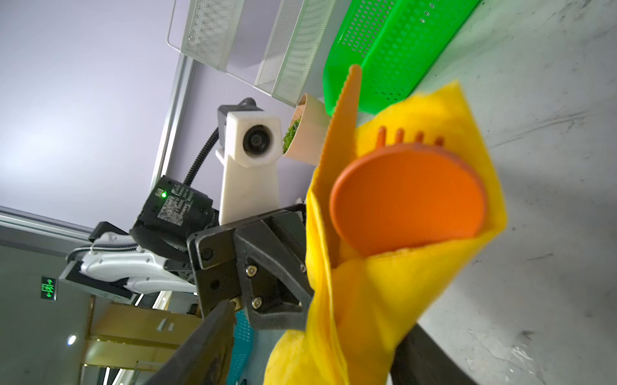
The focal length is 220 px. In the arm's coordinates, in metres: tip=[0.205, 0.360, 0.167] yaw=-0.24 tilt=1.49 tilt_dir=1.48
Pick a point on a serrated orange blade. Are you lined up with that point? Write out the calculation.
Serrated orange blade: at (344, 110)
Going straight down, the gripper lands at: (518, 362)
Gap right in the picture ≈ 0.071 m (measured parallel to the ground, though from here the point appears left of the landing spot)
Gap up in the picture ≈ 0.029 m
Picture right, in the arm's axes = (cos(yaw), sin(yaw)) = (cos(-0.24), sin(-0.24)) = (0.971, -0.238)
Picture up, in the arm's axes = (-sin(yaw), cos(yaw)) = (0.238, 0.971)
Move = gap right · picture right + gap up · picture up = 0.071 · (0.971, -0.238) + 0.029 · (0.238, 0.971) = (0.076, 0.011) m
New position = tip + move = (0.205, 0.360) + (0.076, 0.011) = (0.281, 0.371) m
Length of the move = √(0.076² + 0.011²) = 0.077 m
Lined up (within 0.02 m)? 0.077 ≥ 0.02, so no
